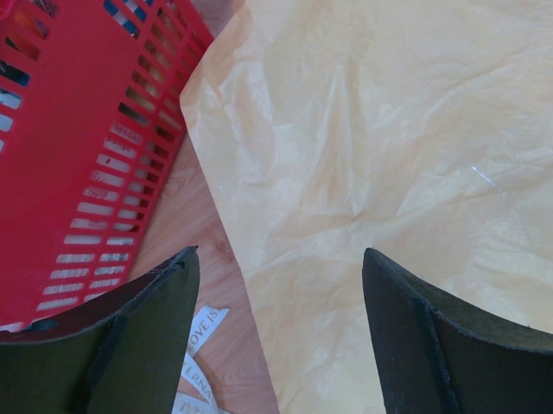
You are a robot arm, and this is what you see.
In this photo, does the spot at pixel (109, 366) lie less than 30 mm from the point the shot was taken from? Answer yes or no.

no

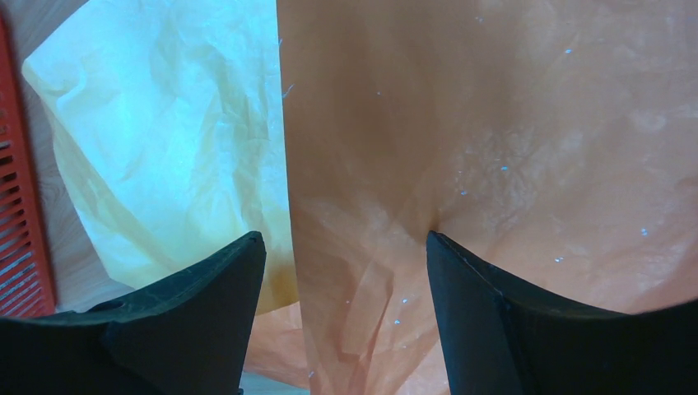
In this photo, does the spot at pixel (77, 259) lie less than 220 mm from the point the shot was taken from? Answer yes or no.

no

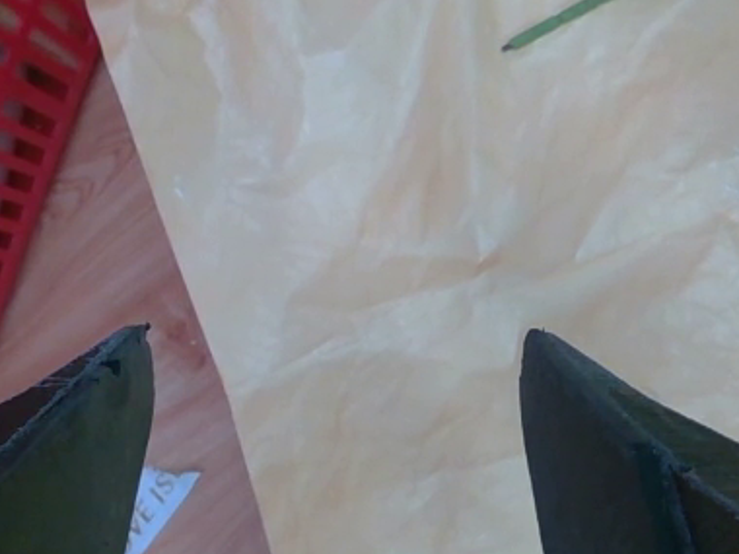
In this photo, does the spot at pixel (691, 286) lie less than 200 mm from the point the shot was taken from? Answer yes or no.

no

